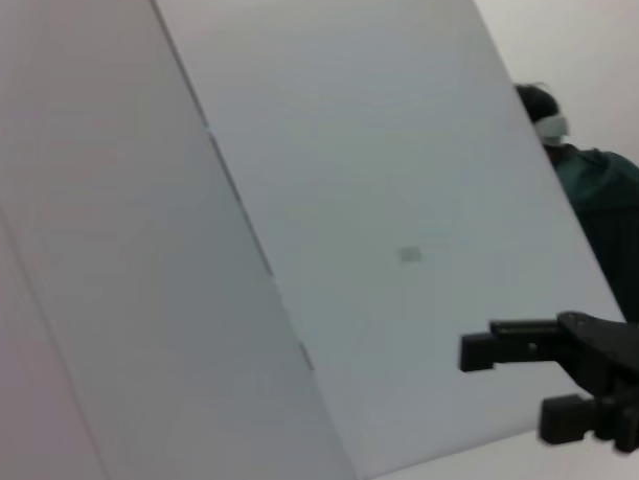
Camera-to-surface at (286, 340) range? Use millimeters. Just the number.
902
Camera-to-surface at (284, 284) range? Use millimeters. Just the number.
934
Camera-to-surface at (619, 472) range? Use millimeters. Just the number.
618
Camera-to-surface at (114, 28) range? Use millimeters. Just the number.
809
Camera-to-surface at (499, 157) range? Use millimeters. Just the number.
811
Camera-to-surface at (415, 270) range? Use millimeters. Just the number.
864
Does the surface at (76, 198) fall at a range of less than 350 millimeters from the camera? True or false?
false
